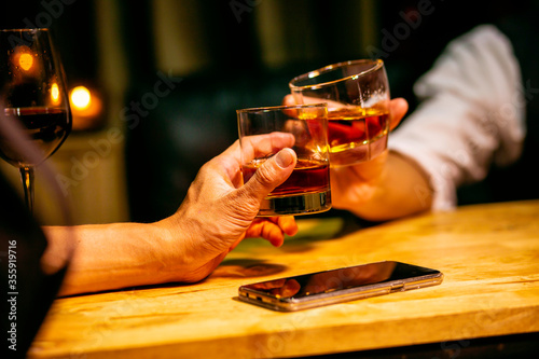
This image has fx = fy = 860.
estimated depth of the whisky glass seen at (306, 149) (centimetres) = 70.8
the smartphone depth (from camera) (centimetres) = 66.0
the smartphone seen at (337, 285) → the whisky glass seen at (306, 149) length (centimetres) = 11.8
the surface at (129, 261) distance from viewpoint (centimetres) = 70.9
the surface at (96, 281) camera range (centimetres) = 70.4
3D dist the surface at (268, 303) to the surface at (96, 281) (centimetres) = 15.5
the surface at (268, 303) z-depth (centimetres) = 64.0
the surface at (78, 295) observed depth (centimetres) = 70.9
